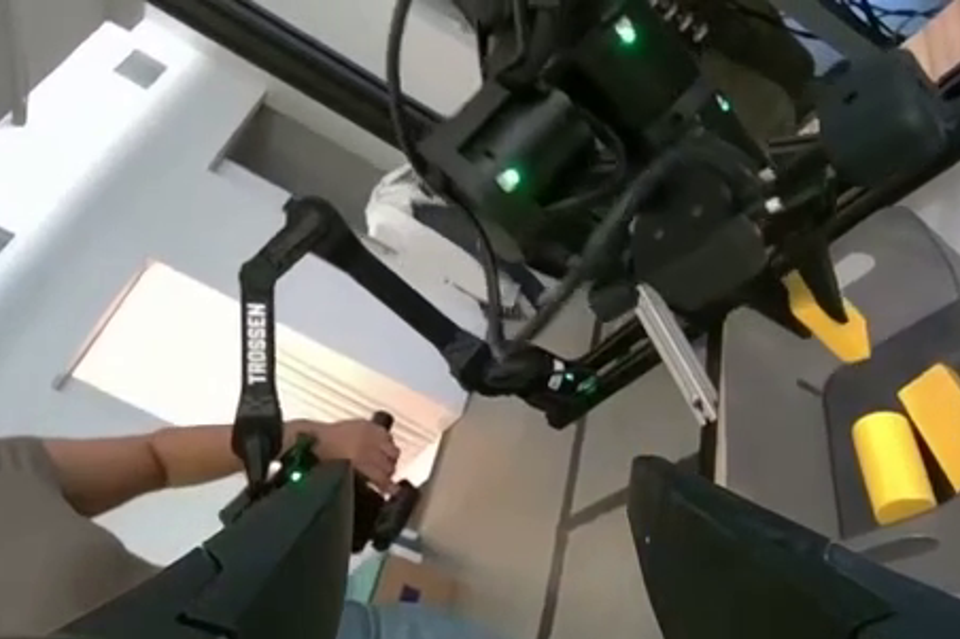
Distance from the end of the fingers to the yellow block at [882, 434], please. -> Around 14.2 inches.
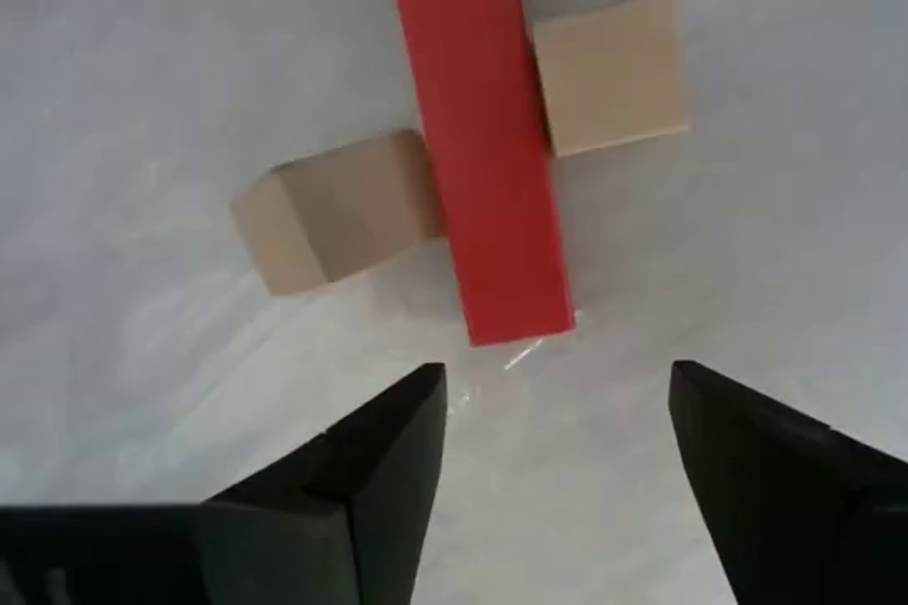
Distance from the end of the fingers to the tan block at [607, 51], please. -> Around 3.0 inches.
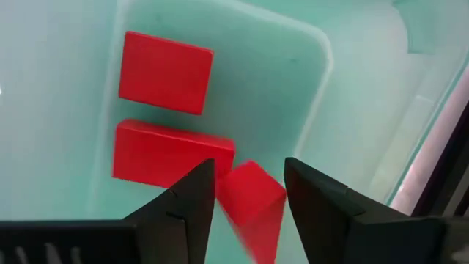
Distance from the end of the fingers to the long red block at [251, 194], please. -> Around 0.5 inches.
